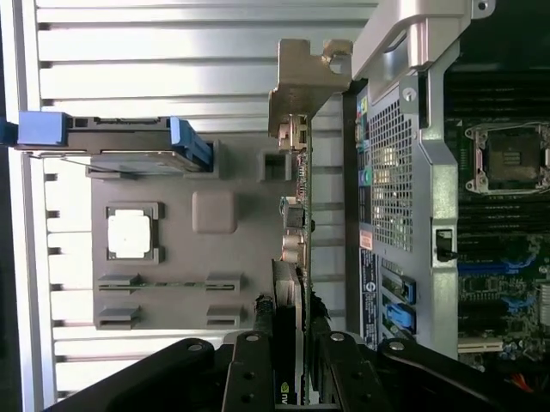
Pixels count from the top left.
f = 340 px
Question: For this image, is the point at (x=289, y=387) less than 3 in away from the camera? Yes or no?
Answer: no

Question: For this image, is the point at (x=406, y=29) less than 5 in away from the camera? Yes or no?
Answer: no

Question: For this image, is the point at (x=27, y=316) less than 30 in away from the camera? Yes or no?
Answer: yes

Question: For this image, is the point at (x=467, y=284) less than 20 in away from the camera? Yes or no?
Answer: yes

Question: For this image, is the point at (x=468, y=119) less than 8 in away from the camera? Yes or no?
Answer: no

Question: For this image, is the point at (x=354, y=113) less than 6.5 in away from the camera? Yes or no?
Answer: no

